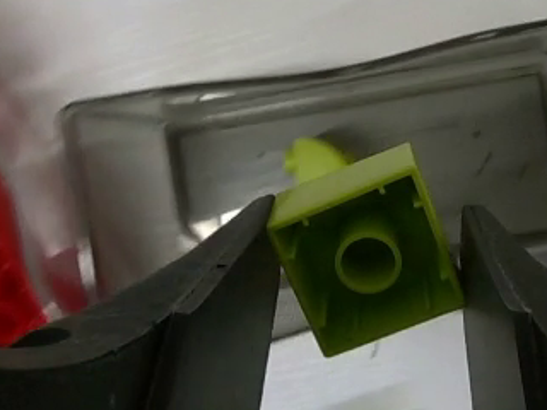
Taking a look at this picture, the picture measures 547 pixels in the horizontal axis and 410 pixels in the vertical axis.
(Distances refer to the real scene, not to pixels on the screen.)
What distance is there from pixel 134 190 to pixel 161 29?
62mm

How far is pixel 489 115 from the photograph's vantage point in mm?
237

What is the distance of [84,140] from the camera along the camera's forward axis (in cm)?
21.0

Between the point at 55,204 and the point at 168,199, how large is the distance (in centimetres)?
4.4

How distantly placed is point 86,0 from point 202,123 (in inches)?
2.60

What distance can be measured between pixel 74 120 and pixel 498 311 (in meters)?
0.149

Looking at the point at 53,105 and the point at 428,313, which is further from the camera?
the point at 53,105

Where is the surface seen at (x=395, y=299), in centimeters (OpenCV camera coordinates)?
(2.6, 2.0, 14.1)

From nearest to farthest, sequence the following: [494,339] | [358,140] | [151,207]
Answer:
[494,339]
[358,140]
[151,207]

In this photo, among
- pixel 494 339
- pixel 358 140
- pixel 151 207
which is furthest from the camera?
pixel 151 207

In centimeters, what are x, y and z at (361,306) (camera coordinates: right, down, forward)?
(1.9, 2.1, 14.3)

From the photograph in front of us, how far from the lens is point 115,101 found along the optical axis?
0.203m

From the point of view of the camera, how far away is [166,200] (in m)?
0.268

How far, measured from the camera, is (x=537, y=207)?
0.237 m

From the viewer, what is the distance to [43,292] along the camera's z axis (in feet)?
0.736

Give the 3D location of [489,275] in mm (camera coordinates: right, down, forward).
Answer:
(33, 11, 101)

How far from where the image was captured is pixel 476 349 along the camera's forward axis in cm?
11.9

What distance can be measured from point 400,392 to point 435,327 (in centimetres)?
2.8

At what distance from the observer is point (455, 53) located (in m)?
0.237

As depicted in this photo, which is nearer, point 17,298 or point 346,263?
point 346,263

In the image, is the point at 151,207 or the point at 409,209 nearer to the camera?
the point at 409,209

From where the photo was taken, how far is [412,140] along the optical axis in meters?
0.245

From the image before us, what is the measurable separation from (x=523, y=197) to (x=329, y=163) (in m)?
0.080
